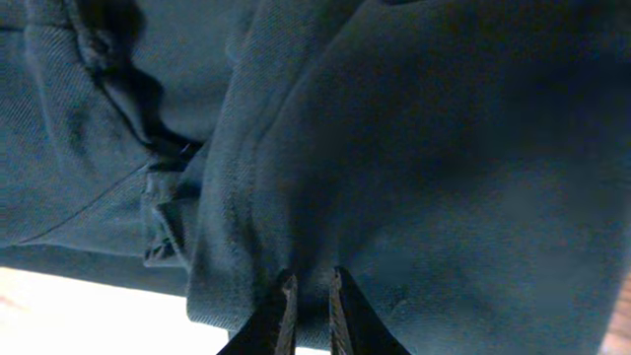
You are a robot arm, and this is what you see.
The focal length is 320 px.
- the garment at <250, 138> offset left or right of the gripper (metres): left by 0.021
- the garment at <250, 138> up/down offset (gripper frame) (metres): up by 0.038
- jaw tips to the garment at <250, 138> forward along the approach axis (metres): 0.031
